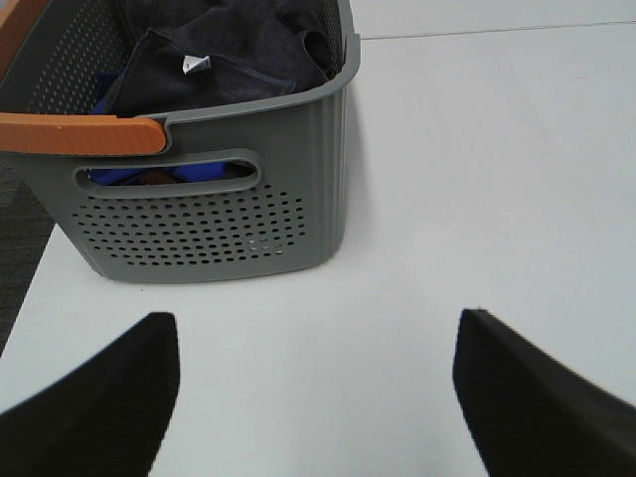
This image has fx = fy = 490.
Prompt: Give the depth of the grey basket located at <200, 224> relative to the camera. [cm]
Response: 37.1 centimetres.

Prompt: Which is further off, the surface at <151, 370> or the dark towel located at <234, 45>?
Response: The dark towel located at <234, 45>.

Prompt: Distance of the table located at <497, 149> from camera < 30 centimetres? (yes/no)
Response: No.

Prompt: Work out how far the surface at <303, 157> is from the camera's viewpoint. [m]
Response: 0.333 metres.

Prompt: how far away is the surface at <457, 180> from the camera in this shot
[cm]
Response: 50.7 centimetres.

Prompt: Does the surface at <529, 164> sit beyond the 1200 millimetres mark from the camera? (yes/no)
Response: No.

